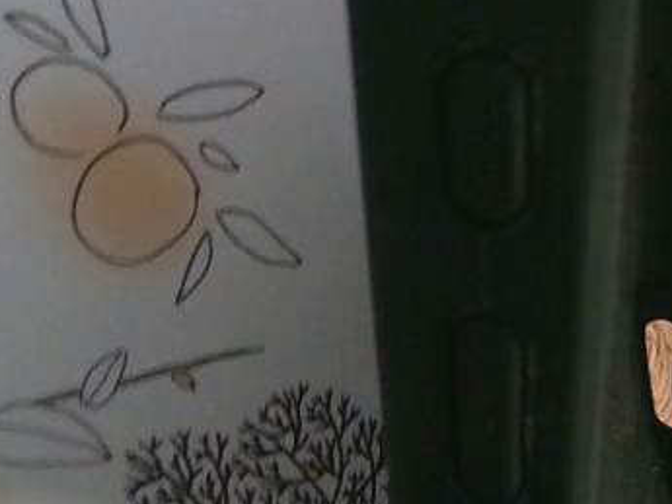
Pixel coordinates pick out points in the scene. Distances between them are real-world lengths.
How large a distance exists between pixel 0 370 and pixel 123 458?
0.58 inches

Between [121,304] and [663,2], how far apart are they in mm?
70

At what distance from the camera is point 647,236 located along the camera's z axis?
0.334 feet

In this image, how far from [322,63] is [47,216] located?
3.3cm

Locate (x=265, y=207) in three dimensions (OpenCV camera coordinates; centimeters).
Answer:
(-0.7, -0.5, 9.3)

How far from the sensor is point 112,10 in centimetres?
8.4

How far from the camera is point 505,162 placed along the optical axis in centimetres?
4.1

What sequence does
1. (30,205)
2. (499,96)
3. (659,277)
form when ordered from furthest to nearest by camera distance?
(659,277), (30,205), (499,96)

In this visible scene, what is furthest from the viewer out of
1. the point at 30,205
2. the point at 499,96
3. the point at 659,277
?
the point at 659,277

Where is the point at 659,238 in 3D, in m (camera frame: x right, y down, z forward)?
(0.041, -0.002, 0.103)

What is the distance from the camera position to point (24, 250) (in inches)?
3.24

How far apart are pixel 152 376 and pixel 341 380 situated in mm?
22

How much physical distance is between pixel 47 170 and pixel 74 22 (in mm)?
14

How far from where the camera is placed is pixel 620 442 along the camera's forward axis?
104 mm

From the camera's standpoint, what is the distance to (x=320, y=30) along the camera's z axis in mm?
94

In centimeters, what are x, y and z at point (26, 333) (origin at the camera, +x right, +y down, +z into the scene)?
(-2.8, 0.8, 8.3)

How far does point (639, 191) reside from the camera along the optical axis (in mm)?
99

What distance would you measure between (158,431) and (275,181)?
29 millimetres

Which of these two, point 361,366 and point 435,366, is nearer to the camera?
point 435,366

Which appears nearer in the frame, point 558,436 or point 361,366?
point 558,436

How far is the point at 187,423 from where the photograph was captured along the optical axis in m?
0.091

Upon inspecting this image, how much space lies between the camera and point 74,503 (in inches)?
3.38
